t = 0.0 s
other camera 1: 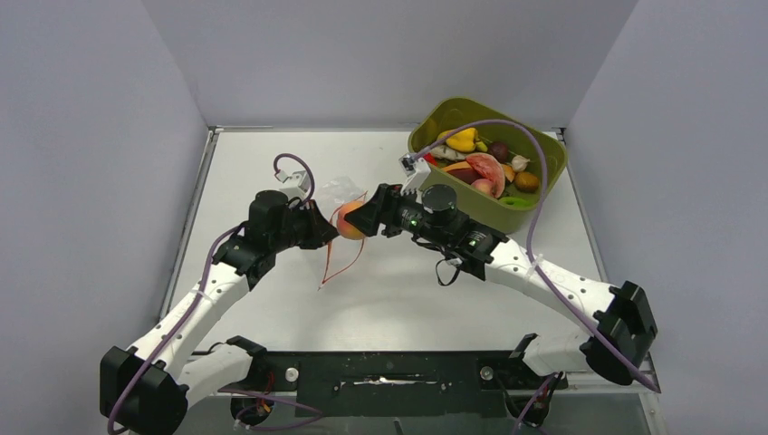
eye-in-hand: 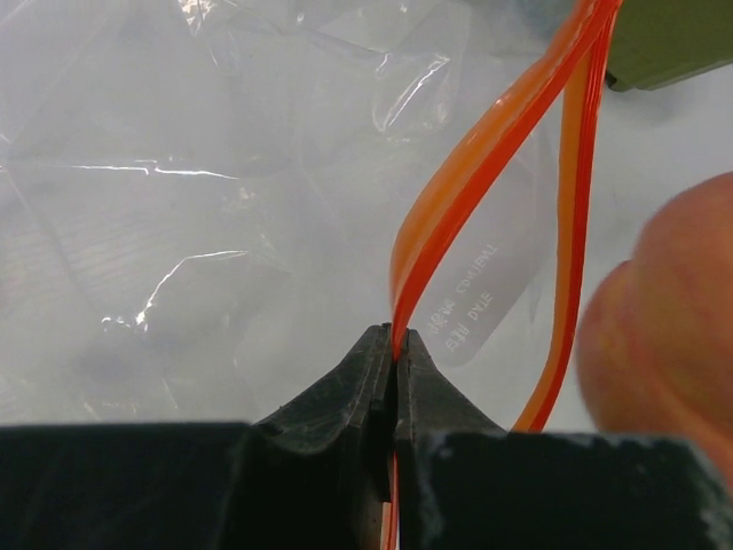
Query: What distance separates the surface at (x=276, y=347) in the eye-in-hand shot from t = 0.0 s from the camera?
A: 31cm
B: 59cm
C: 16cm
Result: A
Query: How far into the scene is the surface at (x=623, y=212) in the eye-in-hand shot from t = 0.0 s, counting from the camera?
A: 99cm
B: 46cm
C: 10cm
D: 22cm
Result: B
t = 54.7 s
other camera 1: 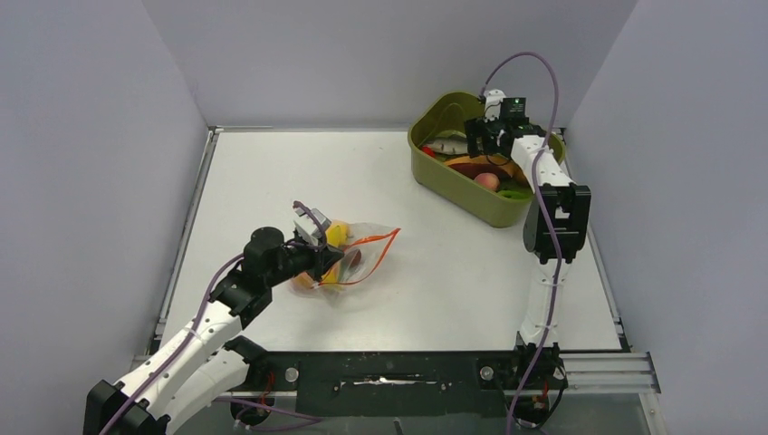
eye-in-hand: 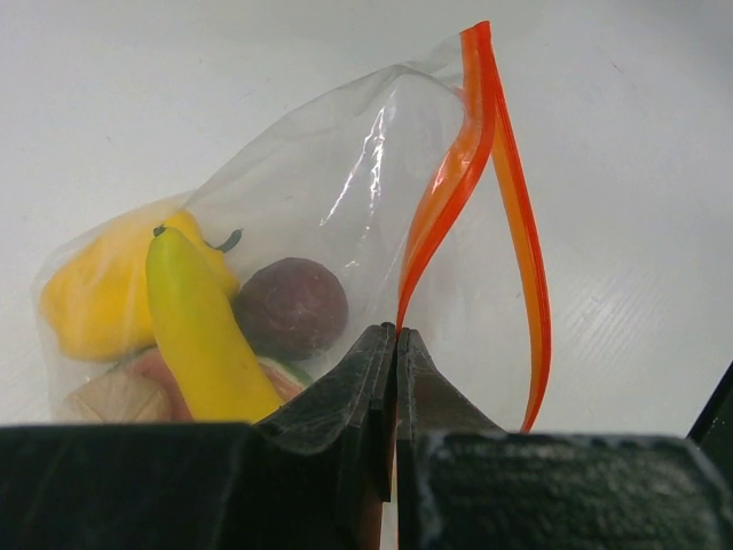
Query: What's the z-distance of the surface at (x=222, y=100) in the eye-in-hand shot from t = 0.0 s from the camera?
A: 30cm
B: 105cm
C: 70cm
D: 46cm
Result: A
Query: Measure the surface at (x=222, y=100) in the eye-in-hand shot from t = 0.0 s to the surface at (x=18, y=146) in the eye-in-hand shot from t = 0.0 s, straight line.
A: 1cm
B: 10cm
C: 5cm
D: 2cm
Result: B
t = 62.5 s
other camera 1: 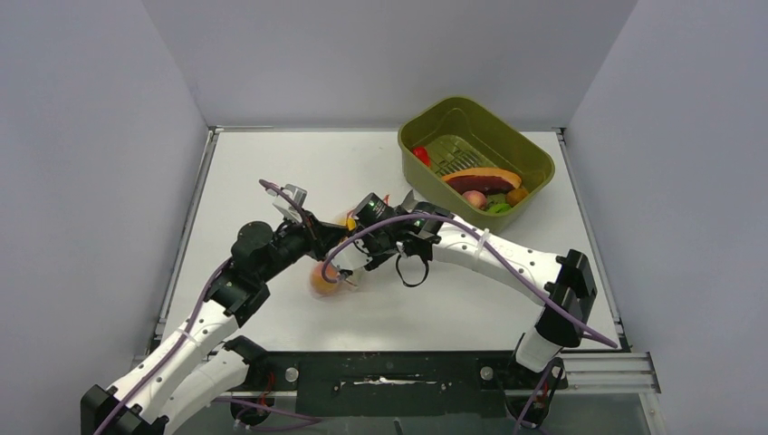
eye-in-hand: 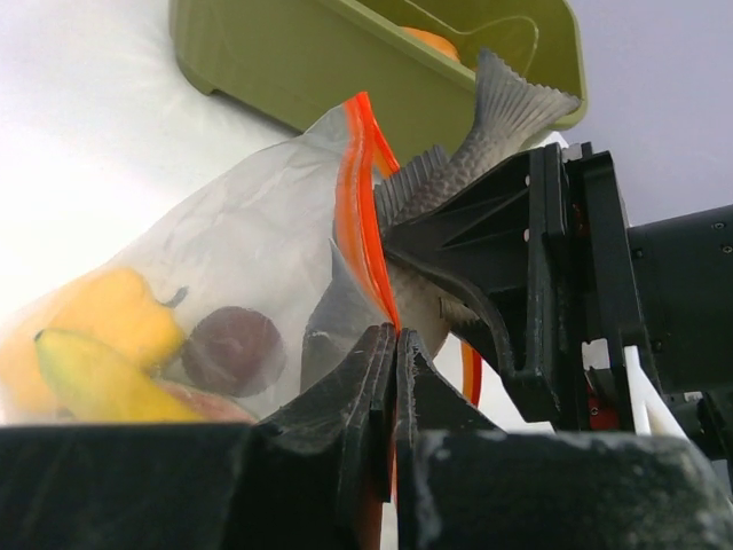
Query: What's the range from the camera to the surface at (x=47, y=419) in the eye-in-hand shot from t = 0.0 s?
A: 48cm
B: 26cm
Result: B
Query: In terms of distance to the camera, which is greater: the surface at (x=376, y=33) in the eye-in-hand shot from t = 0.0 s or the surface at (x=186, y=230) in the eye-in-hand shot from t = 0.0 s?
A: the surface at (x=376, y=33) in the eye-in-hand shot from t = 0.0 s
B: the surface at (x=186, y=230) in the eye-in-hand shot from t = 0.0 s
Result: A
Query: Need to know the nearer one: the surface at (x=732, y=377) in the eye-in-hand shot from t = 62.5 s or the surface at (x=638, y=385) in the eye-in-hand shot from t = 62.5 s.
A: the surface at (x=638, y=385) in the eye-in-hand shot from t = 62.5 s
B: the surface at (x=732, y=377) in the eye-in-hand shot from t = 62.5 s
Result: A
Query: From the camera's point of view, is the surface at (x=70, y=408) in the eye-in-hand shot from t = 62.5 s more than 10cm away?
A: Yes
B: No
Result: A
